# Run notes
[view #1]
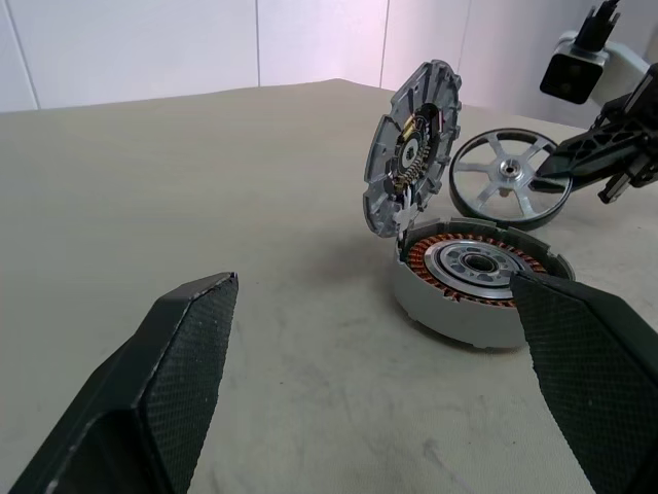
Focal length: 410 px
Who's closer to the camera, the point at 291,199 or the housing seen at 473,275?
The housing seen at 473,275.
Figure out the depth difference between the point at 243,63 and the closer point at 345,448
0.594 m.
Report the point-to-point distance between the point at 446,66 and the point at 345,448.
0.177 m.
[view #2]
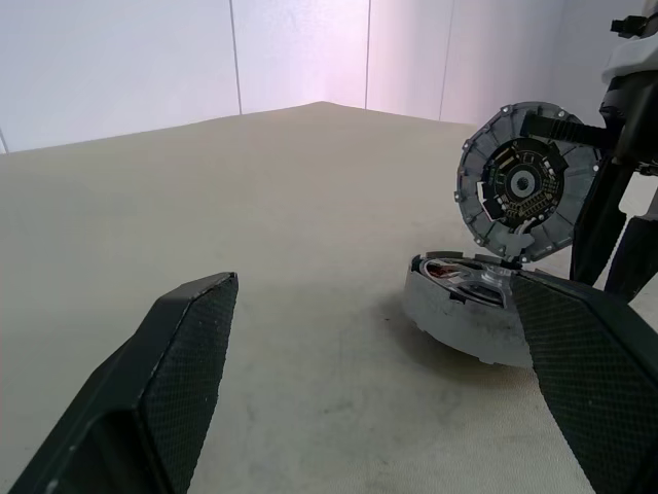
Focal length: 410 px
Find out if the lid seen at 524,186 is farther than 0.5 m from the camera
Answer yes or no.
No.
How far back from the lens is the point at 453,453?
0.161 m.
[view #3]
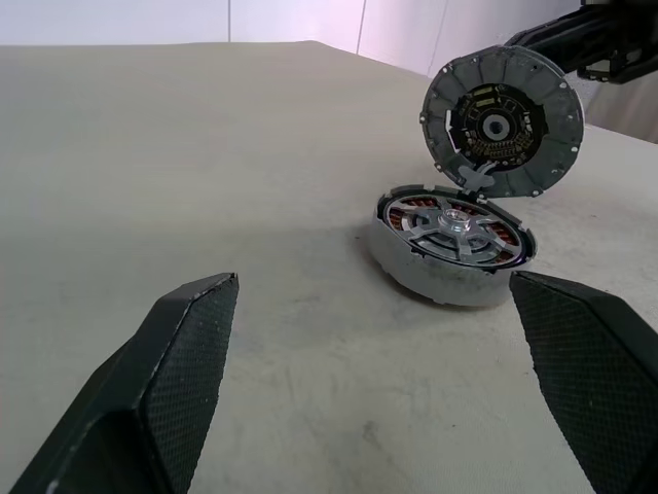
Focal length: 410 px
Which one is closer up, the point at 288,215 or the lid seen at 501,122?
The lid seen at 501,122.
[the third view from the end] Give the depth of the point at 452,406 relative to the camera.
0.172 m.
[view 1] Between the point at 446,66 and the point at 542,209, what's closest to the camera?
The point at 446,66.
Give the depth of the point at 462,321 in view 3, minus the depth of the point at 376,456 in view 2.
0.044 m.
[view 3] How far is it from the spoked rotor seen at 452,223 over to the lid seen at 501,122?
0.061 m.
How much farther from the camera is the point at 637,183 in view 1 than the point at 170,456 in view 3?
0.230 m.
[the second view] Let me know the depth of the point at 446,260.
0.228 m.
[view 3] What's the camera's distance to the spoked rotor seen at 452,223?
0.226 m.
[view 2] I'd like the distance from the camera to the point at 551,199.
0.201 m.
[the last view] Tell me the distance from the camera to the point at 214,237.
0.237 m.
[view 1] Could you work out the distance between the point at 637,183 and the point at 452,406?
0.243 m.
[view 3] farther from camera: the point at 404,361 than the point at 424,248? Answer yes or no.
No.
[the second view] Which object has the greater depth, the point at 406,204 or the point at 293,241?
The point at 406,204.
